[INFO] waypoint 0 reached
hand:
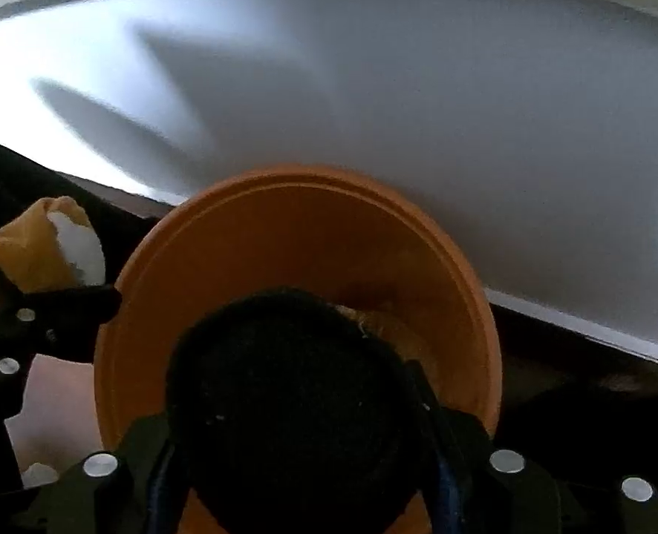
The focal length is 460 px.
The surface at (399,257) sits 28.3 centimeters from the camera.
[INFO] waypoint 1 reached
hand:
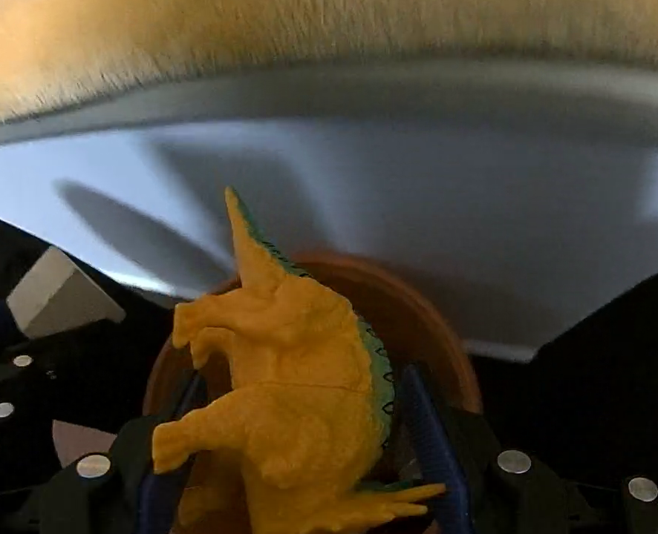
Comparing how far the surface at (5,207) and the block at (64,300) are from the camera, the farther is the surface at (5,207).
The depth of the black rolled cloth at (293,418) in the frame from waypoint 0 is 8.7 centimeters.
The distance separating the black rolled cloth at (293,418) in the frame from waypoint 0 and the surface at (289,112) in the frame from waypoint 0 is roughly 18.1 centimeters.
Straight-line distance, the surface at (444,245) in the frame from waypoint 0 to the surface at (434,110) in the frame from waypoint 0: 7.2 centimeters.
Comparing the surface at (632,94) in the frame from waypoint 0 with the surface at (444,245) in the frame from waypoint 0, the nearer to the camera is the surface at (632,94) in the frame from waypoint 0.
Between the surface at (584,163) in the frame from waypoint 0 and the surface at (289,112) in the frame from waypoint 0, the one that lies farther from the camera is the surface at (289,112) in the frame from waypoint 0.
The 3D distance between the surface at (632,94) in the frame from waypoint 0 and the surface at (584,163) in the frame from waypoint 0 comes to 5.1 centimeters.
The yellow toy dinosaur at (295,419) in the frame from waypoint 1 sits 8.3 centimeters from the camera.
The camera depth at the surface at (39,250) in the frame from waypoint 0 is 14.2 centimeters.
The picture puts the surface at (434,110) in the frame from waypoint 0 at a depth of 18.0 centimeters.
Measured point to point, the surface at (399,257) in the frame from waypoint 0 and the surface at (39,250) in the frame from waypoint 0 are 20.5 centimeters apart.
